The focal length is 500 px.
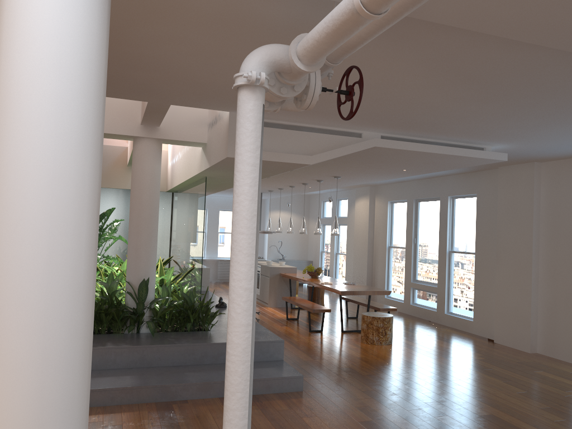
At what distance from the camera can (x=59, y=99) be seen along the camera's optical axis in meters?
1.48

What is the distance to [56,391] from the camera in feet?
4.83

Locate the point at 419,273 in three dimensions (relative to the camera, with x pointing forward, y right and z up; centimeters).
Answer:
(984, 266, -118)

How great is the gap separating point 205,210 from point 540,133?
35.7ft

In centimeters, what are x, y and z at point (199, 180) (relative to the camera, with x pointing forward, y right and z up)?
(707, -123, 49)

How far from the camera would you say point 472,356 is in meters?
6.66

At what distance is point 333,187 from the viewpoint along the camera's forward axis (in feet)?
34.1

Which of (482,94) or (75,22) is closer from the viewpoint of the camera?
(75,22)

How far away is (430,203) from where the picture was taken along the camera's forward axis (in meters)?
9.64

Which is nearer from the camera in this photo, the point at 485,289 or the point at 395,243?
the point at 485,289

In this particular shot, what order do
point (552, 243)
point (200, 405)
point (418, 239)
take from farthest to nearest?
point (418, 239), point (552, 243), point (200, 405)

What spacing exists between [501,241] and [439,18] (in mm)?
5942

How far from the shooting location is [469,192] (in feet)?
27.9

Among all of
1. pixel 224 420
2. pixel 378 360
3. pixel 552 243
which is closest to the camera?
pixel 224 420

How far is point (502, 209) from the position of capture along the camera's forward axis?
759 cm

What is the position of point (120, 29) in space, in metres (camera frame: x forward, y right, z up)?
(2.89, -0.97, 1.08)

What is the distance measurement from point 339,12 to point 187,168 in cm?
595

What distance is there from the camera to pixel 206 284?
375 inches

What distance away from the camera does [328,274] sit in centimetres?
1386

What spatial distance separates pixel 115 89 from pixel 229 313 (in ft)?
9.72

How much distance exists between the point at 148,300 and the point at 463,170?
5461 mm

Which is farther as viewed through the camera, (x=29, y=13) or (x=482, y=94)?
(x=482, y=94)

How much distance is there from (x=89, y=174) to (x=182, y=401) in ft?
11.3
